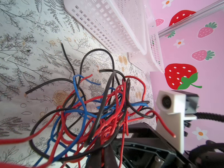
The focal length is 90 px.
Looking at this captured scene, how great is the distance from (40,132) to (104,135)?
10.4cm

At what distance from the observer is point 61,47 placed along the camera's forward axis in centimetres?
18.6

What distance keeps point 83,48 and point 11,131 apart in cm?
19.8

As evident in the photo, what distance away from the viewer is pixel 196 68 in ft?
2.074

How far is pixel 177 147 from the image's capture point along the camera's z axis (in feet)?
0.472

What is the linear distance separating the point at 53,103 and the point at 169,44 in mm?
857

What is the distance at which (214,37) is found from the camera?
2.033ft

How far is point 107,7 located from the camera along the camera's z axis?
0.179 m

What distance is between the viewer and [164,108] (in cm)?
15.9

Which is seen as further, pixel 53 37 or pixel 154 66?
pixel 154 66

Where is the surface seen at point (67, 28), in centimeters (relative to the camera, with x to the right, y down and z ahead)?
(-10.1, -11.6, 20.6)

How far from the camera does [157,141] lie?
142 millimetres

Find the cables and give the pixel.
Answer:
[103, 108]

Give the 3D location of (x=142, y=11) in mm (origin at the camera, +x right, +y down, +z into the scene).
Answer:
(105, -238, 357)

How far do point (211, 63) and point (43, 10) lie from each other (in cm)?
80.9

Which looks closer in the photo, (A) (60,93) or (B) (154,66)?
(A) (60,93)

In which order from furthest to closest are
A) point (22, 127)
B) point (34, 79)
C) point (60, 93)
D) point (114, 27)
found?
point (114, 27), point (60, 93), point (34, 79), point (22, 127)

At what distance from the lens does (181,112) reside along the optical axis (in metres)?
0.144
